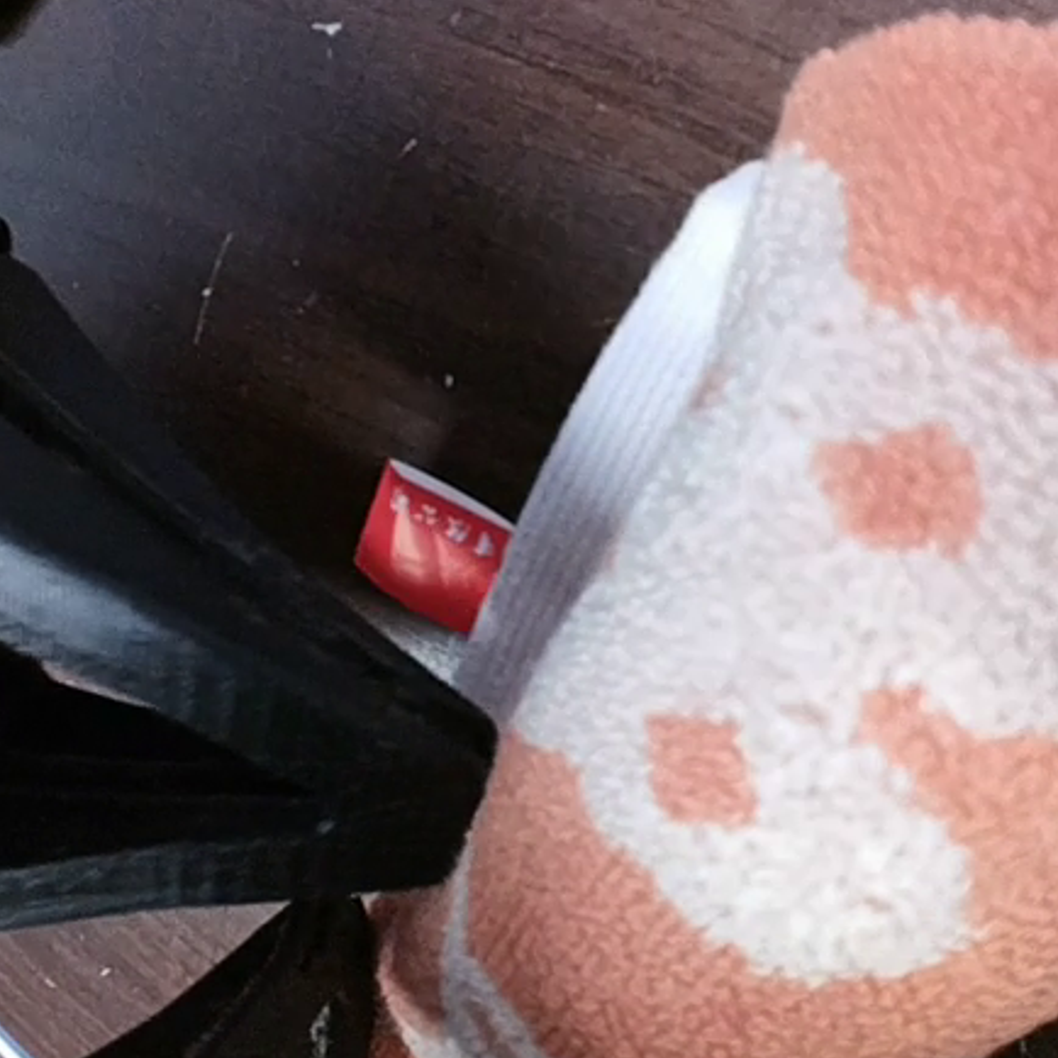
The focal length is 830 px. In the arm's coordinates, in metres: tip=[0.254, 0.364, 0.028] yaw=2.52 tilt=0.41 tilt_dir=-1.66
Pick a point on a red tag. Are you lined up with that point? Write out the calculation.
Red tag: pixel (435, 544)
Going straight down, the gripper lands at: (692, 874)
Gap right in the picture ≈ -0.028 m
Gap up in the picture ≈ 0.049 m
Picture right, in the arm's axes = (cos(yaw), sin(yaw)) = (cos(2.52), sin(2.52)) = (-0.813, 0.582)
Picture up, in the arm's axes = (-sin(yaw), cos(yaw)) = (-0.582, -0.813)
Move = gap right · picture right + gap up · picture up = -0.028 · (-0.813, 0.582) + 0.049 · (-0.582, -0.813) = (-0.006, -0.056) m
New position = tip + move = (0.254, 0.364) + (-0.006, -0.056) = (0.248, 0.308) m
Length of the move = √((-0.006)² + (-0.056)²) = 0.056 m
Lined up (within 0.02 m)? 0.056 ≥ 0.02, so no
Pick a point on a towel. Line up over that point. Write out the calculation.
Towel: pixel (998, 615)
Going straight down, the gripper lands at: (692, 874)
Gap right in the picture ≈ 0.030 m
Gap up in the picture ≈ 0.049 m
Picture right, in the arm's axes = (cos(yaw), sin(yaw)) = (cos(2.52), sin(2.52)) = (-0.813, 0.582)
Picture up, in the arm's axes = (-sin(yaw), cos(yaw)) = (-0.582, -0.813)
Move = gap right · picture right + gap up · picture up = 0.030 · (-0.813, 0.582) + 0.049 · (-0.582, -0.813) = (-0.053, -0.022) m
New position = tip + move = (0.254, 0.364) + (-0.053, -0.022) = (0.201, 0.342) m
Length of the move = √((-0.053)² + (-0.022)²) = 0.057 m
Lined up already (within 0.02 m)? 0.057 ≥ 0.02, so no
